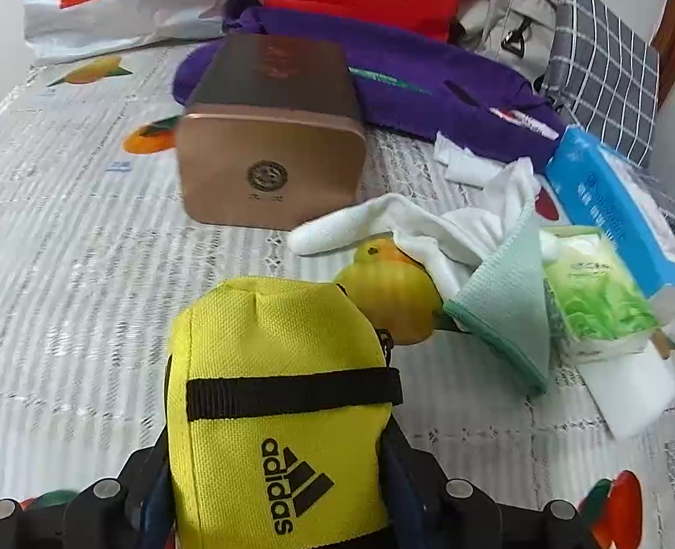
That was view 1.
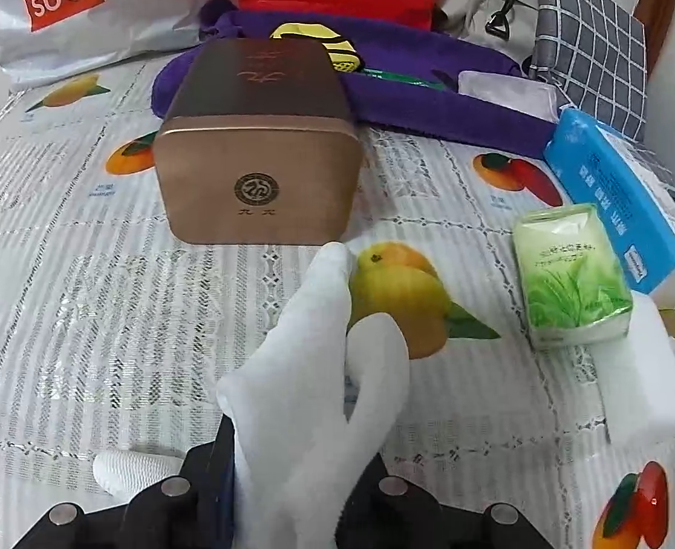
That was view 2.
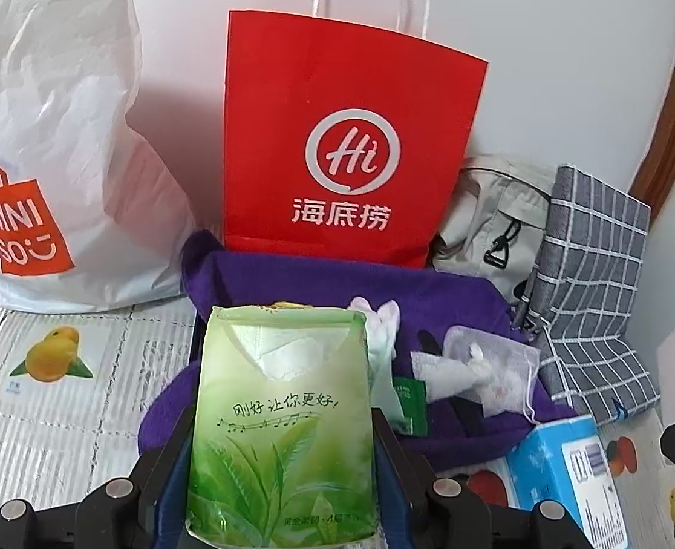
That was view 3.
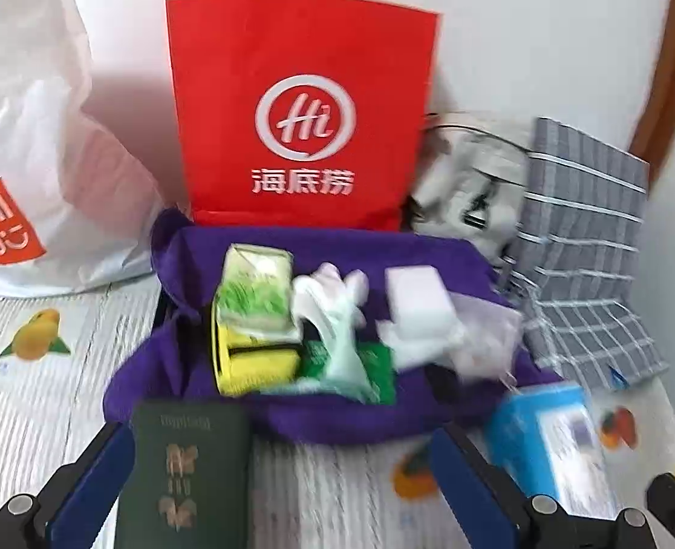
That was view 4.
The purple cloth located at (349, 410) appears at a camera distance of 10 inches.
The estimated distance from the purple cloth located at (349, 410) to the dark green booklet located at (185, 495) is 5 inches.
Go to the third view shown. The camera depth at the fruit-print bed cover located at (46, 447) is 8 inches.
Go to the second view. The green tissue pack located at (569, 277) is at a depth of 6 inches.
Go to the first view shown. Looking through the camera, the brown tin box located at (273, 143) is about 6 inches away.
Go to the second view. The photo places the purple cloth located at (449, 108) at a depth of 10 inches.
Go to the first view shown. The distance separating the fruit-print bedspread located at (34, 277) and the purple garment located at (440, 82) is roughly 16 inches.
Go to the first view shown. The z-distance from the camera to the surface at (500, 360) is 7 inches.
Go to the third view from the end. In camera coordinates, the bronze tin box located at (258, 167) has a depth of 5 inches.
